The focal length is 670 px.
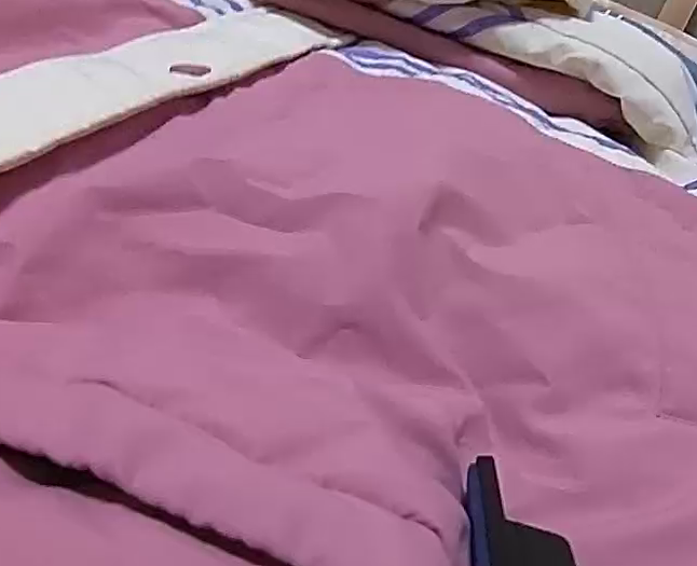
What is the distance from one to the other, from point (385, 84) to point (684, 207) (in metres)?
0.132

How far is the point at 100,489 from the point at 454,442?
64mm

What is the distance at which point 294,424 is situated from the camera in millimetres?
105

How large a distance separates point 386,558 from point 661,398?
0.095m

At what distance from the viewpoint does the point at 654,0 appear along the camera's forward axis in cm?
98.5

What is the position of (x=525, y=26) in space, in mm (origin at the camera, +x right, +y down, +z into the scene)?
(91, -139, 328)

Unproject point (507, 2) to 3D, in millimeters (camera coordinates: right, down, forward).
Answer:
(82, -154, 332)

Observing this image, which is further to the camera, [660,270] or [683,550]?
[660,270]

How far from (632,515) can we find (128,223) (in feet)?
0.415

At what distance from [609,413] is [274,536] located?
0.090m

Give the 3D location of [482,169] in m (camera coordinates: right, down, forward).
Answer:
(0.042, -0.036, 0.207)

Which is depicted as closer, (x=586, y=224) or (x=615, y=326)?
(x=615, y=326)

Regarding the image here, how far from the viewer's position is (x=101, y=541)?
82 mm

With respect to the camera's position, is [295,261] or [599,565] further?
[295,261]

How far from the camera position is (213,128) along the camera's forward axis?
0.195m

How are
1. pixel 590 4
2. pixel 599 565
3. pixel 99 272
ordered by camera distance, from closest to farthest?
pixel 599 565, pixel 99 272, pixel 590 4

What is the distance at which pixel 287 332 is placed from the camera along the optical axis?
13.4 cm

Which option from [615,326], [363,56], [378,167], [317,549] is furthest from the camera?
[363,56]

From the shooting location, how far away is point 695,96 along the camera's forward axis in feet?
1.155

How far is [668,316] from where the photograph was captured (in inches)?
6.85

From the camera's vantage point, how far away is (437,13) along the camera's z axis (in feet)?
1.073

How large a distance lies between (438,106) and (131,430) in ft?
0.628

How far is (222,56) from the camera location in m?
0.241
